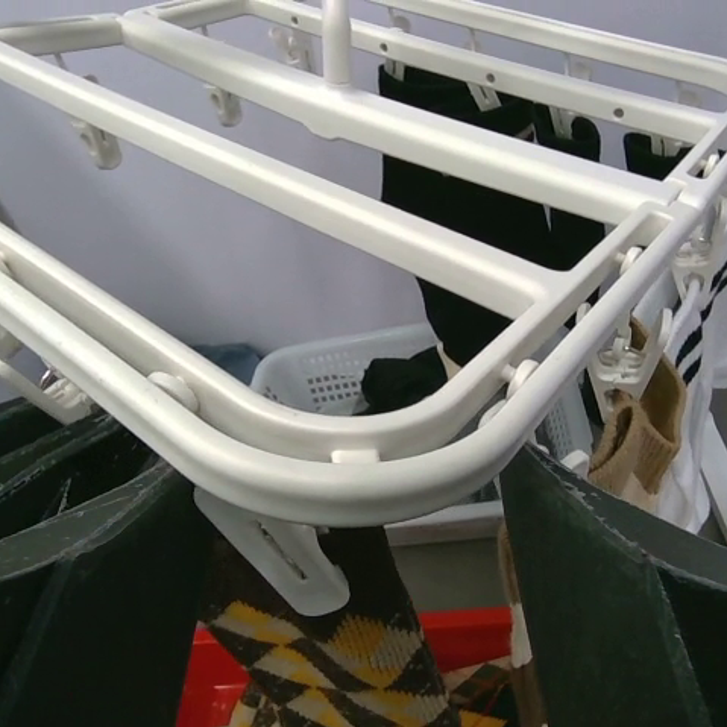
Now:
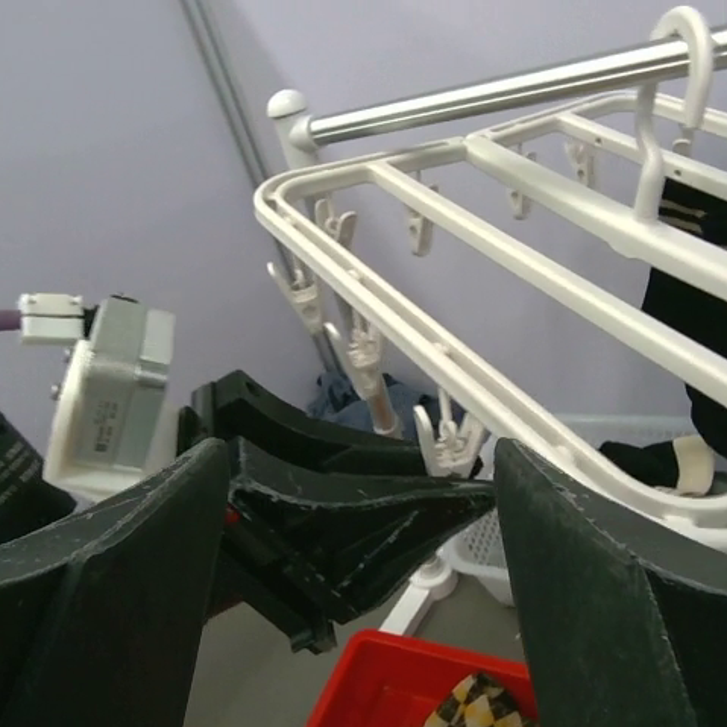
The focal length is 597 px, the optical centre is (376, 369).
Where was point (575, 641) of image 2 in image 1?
on the gripper
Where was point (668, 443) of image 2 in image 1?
[433, 349]
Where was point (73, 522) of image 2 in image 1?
on the gripper
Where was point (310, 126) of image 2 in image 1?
out of view
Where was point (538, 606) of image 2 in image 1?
on the gripper
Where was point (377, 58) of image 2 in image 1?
out of view
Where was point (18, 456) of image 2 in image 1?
out of view
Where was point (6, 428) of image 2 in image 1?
moved
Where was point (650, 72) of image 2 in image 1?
out of view
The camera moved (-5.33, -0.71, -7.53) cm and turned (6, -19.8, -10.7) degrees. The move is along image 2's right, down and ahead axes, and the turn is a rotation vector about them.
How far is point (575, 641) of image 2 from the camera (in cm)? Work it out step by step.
Same point in image 1: it moves with the camera, so can't triangulate
Depth by eye ≈ 8.9 cm
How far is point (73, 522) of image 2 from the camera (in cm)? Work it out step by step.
Same point in image 1: it moves with the camera, so can't triangulate
Depth by eye ≈ 9.1 cm
